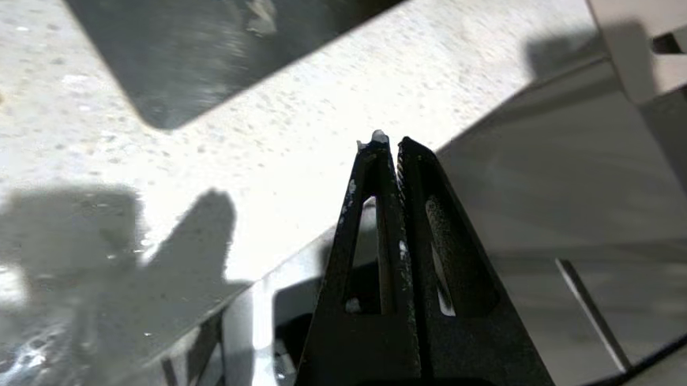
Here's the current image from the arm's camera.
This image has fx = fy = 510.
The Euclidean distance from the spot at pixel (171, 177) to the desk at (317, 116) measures 9.3 cm.
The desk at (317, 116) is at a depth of 31.2 cm.
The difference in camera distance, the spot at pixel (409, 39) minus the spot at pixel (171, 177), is 7.6 cm.
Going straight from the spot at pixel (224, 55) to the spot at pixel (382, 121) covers 25.2 cm.
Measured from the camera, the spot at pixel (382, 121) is 33.0 cm away.
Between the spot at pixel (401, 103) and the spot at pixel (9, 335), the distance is 25.1 cm.
